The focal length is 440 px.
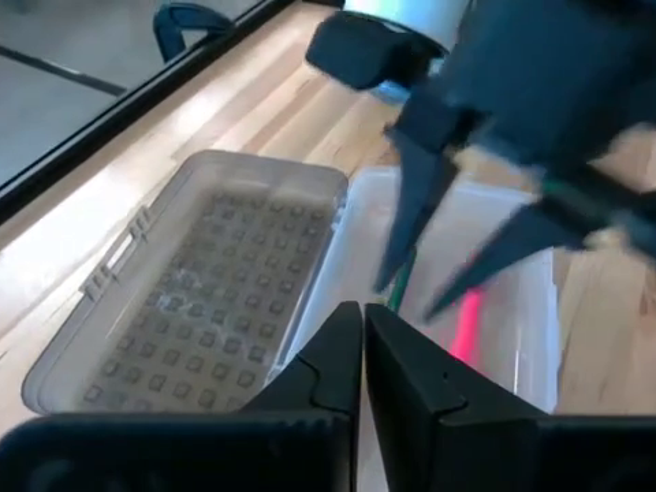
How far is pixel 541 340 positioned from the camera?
0.791 feet

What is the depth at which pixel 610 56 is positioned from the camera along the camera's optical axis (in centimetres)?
10.8

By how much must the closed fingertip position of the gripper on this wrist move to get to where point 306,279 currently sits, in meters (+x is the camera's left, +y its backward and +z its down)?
(0.024, -0.193, 0.003)

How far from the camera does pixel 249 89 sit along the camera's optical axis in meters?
0.468

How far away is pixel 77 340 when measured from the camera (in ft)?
0.866

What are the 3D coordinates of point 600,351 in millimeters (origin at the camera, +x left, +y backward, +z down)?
(-161, -259, 63)

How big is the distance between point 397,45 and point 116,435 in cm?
18.1

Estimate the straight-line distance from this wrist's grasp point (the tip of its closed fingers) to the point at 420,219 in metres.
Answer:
0.093

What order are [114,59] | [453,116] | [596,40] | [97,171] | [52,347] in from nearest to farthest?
1. [596,40]
2. [453,116]
3. [52,347]
4. [97,171]
5. [114,59]

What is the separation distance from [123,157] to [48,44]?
2683mm

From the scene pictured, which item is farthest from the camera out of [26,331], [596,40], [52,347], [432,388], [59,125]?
[59,125]

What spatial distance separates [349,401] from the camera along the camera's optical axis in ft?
0.201

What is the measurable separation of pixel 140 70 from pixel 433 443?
2511 millimetres

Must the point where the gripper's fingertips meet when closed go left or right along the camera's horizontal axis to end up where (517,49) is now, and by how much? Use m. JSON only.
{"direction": "right", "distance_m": 0.042}

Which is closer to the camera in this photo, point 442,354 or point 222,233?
point 442,354

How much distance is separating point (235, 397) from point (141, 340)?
7.5 cm

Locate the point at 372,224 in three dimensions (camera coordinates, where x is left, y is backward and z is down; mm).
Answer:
(-33, -327, -15)

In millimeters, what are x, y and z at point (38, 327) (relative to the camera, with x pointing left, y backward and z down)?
(195, -296, 55)

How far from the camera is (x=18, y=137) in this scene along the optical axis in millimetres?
1888

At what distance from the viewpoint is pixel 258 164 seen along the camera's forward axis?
35.4 centimetres

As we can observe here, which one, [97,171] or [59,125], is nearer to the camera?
[97,171]

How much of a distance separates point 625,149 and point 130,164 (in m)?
0.431

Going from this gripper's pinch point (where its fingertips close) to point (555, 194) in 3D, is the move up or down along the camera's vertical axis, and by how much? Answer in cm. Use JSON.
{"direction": "up", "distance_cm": 3.9}

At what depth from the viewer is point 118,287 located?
290mm

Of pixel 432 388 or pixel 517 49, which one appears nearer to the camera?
pixel 432 388

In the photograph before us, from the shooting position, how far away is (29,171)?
0.377 meters
